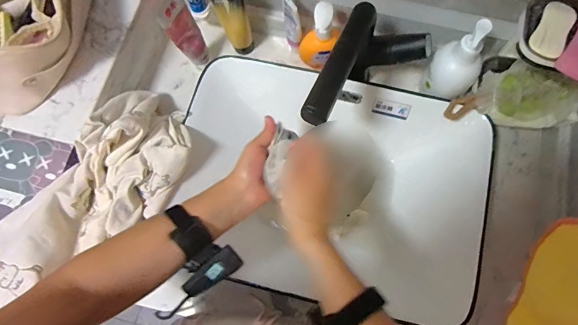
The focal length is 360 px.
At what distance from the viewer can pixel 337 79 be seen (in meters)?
0.382

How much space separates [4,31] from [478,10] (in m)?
0.617

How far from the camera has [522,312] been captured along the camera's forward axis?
1.301 feet

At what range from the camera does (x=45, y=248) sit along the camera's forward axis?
18.89 inches

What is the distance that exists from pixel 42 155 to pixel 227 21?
32.4 cm

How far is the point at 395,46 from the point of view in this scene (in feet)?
1.581

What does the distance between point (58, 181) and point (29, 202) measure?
0.042 metres

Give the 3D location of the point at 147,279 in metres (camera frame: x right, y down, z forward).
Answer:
(-0.143, 0.118, 0.374)

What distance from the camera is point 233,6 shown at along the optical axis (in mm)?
527

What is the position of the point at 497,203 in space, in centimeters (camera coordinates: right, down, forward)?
(32.6, 6.5, 53.3)

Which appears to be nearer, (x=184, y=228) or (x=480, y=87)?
(x=184, y=228)

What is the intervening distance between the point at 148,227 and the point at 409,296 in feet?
1.305

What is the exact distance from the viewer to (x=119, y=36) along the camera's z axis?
533 mm

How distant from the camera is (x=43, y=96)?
50.3 centimetres

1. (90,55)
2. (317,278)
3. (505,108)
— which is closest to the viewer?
(317,278)

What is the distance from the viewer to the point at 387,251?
590 millimetres

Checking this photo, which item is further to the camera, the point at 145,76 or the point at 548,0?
the point at 145,76

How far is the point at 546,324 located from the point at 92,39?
68.2 centimetres

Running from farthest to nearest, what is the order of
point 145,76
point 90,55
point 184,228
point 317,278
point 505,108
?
point 145,76 > point 90,55 > point 505,108 > point 184,228 > point 317,278

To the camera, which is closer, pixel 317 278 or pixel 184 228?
pixel 317 278

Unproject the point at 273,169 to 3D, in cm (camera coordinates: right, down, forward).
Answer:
(-1.7, 0.9, 42.2)

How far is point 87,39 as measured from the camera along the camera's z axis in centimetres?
53.8

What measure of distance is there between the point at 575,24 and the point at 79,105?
62.4cm
